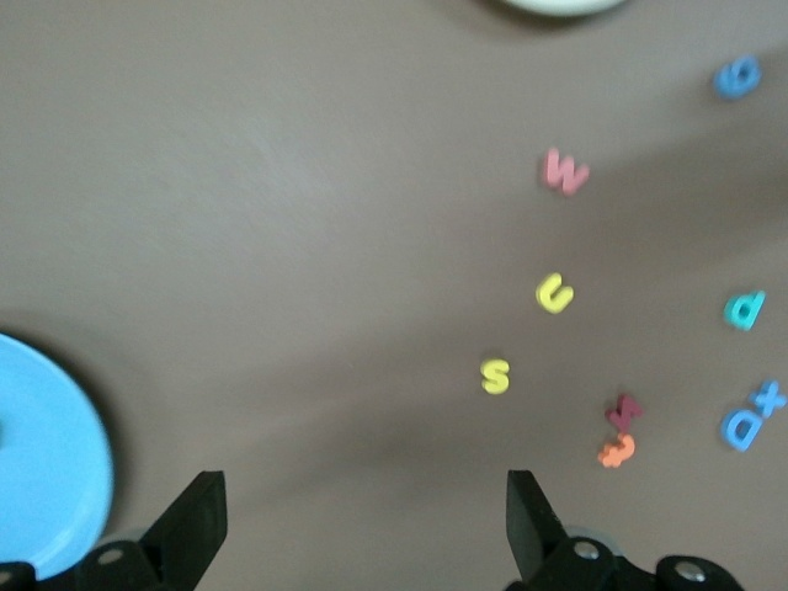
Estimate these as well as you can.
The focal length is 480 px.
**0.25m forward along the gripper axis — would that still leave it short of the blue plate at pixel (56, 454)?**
No

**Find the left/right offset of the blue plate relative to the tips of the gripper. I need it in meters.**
Left: 0.213m

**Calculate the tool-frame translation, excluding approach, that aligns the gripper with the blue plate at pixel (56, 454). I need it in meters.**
Left: 0.213m, then down: 0.051m

